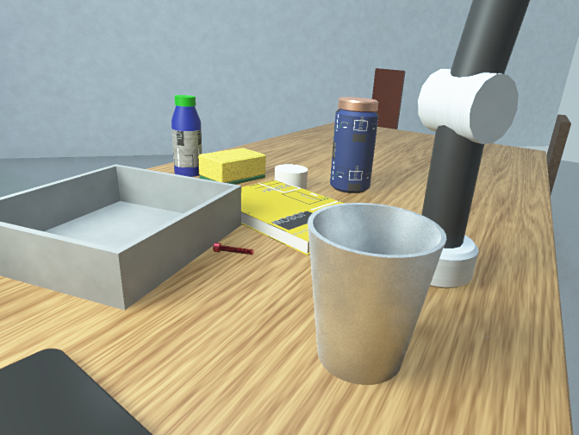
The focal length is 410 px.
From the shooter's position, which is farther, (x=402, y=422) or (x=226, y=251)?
(x=226, y=251)

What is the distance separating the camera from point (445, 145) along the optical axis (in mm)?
337

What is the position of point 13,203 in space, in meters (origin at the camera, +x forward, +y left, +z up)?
(0.405, 0.255, 0.013)

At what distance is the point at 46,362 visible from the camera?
0.257 m

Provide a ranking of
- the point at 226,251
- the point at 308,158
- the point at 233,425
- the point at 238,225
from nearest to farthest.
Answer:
the point at 233,425 < the point at 226,251 < the point at 238,225 < the point at 308,158

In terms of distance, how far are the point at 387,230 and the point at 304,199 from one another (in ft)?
0.826

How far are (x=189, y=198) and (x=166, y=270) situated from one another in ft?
0.475

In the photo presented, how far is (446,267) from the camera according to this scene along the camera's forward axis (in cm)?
35.4

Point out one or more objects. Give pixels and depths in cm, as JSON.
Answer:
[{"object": "cup", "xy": [370, 286], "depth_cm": 21.8}, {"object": "bolt", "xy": [233, 249], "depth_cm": 41.1}, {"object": "tray", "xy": [100, 219], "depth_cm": 47.5}, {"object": "sponge", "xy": [233, 166], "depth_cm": 61.2}]

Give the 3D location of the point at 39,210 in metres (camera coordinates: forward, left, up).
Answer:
(0.431, 0.247, 0.007)

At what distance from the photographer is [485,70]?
30.9 centimetres

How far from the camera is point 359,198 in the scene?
0.595 metres

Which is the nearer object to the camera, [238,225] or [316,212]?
[316,212]

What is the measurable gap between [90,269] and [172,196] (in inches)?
7.47

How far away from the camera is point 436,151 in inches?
13.69

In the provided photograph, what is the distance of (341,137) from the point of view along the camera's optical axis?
23.08 inches

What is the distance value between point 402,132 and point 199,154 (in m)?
0.703

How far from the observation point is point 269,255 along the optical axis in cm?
41.4
